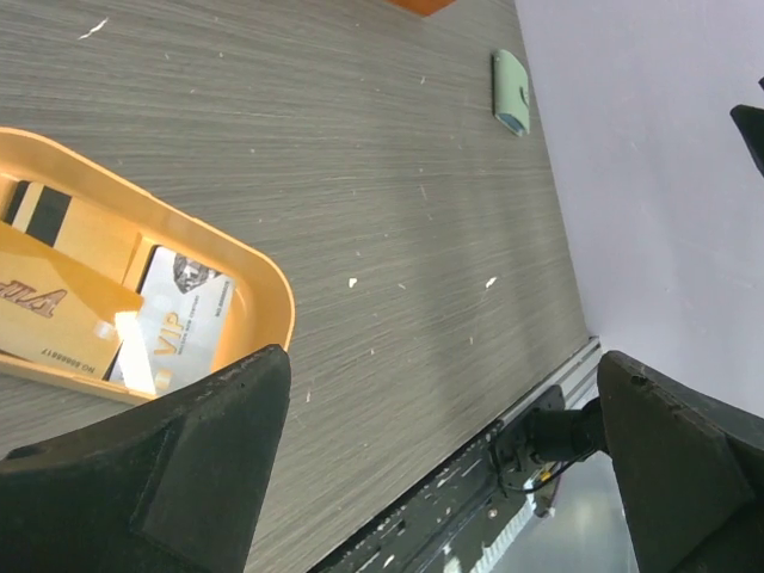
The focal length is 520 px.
**How long is the thin card located at (166, 355) in actual size?**
8.2 centimetres.

**Please check if the thin card located at (166, 355)'s width goes beyond 2.3 centimetres. Yes or no?**
Yes.

